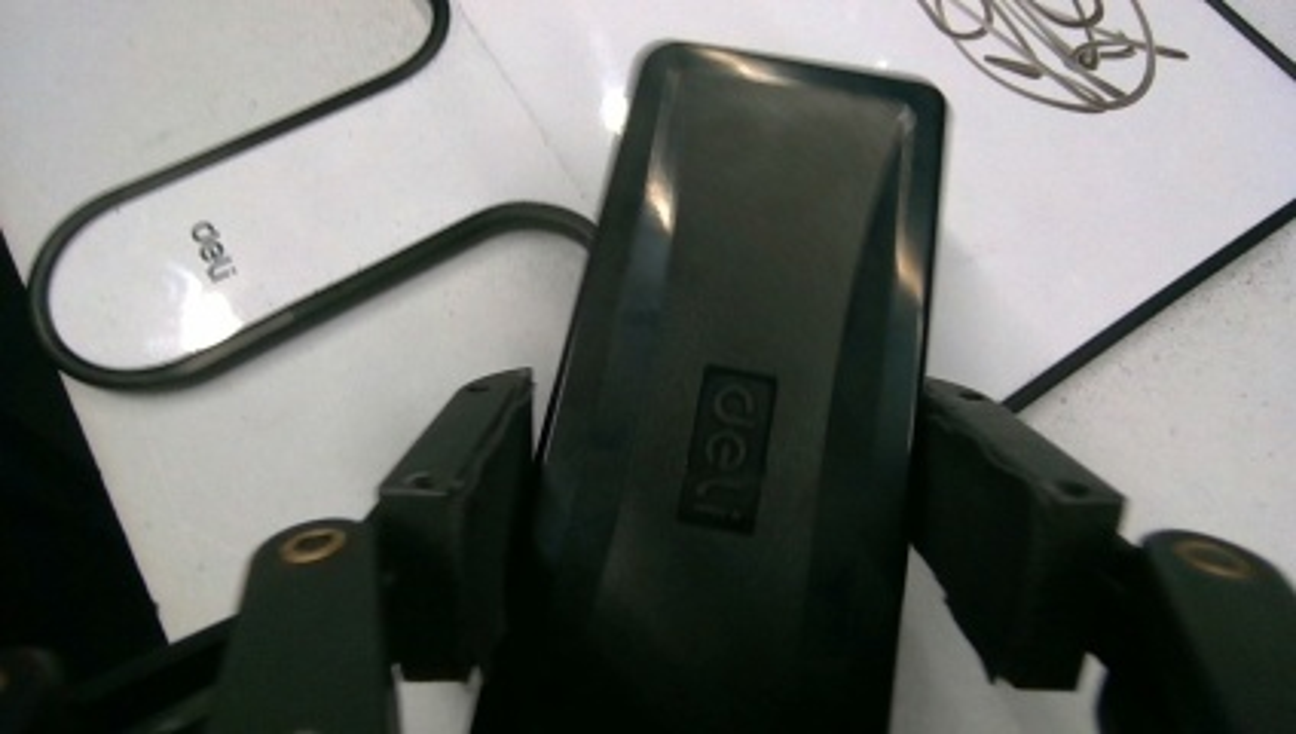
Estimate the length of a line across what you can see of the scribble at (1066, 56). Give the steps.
True size ~ 5.2 cm
Endpoints: (967, 56), (1187, 56)
Size in the image = 1187 - 967 = 220 px
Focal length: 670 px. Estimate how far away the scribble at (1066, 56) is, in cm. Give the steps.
Distance from the camera = focal length * true size / size in the image = 670 * 5.2 / 220 = 15.8 cm
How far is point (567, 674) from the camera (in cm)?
6.9
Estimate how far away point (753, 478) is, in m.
0.075
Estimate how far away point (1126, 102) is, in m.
0.145
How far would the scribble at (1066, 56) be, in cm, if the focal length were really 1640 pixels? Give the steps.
Distance from the camera = focal length * true size / size in the image = 1640 * 5.2 / 220 = 38.8 cm
